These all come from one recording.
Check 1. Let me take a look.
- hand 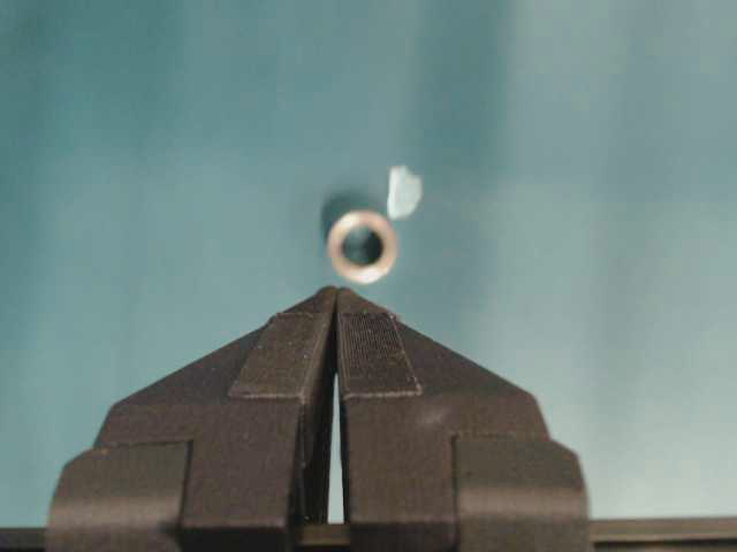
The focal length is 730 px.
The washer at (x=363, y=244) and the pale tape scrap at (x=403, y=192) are 1 inch apart.
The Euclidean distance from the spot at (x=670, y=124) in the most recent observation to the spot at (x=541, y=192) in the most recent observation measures 2 inches.
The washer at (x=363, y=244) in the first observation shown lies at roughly 10 inches from the camera.
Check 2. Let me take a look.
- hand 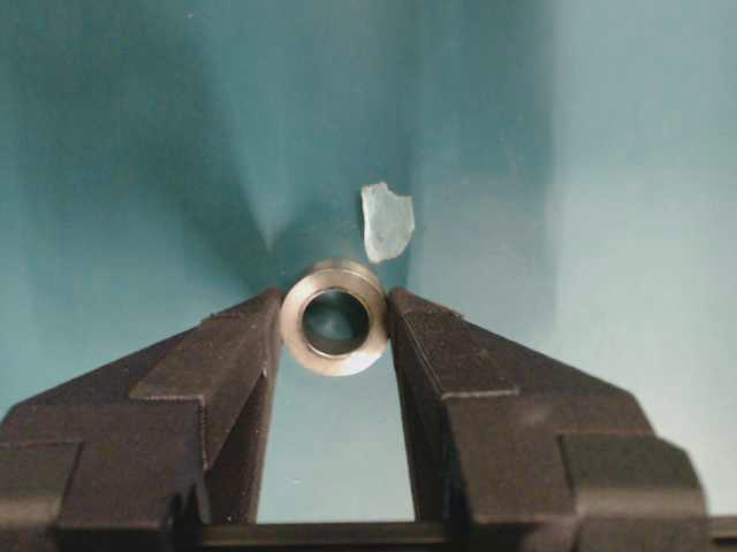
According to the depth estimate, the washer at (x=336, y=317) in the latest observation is 7 inches from the camera.
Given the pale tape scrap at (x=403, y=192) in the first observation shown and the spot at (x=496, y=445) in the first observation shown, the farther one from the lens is the pale tape scrap at (x=403, y=192) in the first observation shown.
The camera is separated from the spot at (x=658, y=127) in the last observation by 6 inches.
